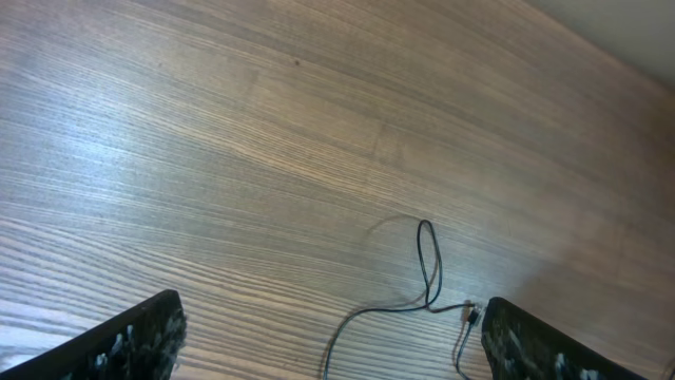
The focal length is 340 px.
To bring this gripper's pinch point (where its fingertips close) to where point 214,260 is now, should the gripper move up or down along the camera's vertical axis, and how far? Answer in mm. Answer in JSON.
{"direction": "down", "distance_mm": 40}

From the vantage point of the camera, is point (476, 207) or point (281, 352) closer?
point (281, 352)

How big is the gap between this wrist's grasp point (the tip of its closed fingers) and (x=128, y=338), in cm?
5.0

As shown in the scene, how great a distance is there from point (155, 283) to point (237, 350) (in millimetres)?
112

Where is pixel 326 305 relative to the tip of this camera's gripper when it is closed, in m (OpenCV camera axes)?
(-0.013, 0.100, 0.305)

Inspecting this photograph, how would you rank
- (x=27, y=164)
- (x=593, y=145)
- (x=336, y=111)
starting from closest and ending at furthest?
(x=27, y=164), (x=336, y=111), (x=593, y=145)

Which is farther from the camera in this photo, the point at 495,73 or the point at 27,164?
the point at 495,73

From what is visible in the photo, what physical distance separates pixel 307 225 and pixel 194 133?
159 millimetres

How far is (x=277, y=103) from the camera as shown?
0.40 metres

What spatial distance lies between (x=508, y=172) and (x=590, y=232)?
7.47 inches

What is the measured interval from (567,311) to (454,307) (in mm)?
213

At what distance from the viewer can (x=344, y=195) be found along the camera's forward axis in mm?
417

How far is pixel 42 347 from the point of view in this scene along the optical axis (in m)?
0.31

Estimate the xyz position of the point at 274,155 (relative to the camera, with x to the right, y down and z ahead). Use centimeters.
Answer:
(-7.3, -4.1, 39.2)

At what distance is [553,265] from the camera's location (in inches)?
20.45

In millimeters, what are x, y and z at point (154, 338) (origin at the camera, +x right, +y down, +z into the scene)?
(-44, 35, 80)

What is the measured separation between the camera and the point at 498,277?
484 millimetres

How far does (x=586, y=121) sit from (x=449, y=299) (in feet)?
1.28

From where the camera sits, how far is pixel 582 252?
54.2 centimetres

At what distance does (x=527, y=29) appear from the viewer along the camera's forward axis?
536 millimetres

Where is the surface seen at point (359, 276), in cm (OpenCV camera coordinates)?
(2.5, 10.3, 41.6)

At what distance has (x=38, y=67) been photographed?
12.78 inches

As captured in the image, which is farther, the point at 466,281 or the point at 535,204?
the point at 535,204

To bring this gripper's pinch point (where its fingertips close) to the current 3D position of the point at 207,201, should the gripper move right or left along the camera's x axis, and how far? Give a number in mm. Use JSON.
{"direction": "left", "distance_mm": 139}

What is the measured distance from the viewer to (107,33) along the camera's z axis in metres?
0.35

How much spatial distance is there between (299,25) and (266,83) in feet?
0.28

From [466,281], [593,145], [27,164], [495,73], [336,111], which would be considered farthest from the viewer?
[593,145]
